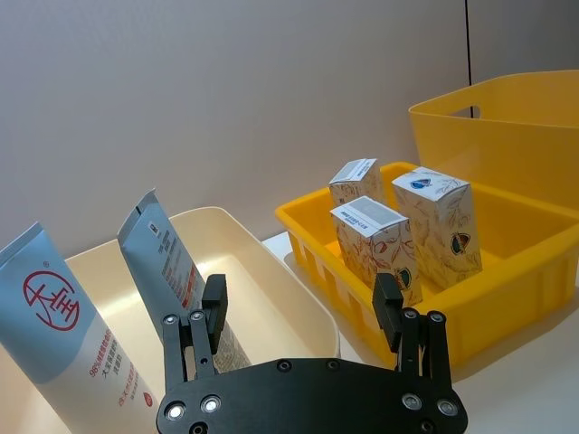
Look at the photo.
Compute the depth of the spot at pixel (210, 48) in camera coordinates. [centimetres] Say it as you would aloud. Forty-one centimetres
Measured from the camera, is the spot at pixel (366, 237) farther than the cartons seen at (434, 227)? Nope
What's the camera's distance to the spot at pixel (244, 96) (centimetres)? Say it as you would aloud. Forty-five centimetres
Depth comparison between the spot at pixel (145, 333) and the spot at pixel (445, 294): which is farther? The spot at pixel (145, 333)
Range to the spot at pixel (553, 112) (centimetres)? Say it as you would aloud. Fifty centimetres
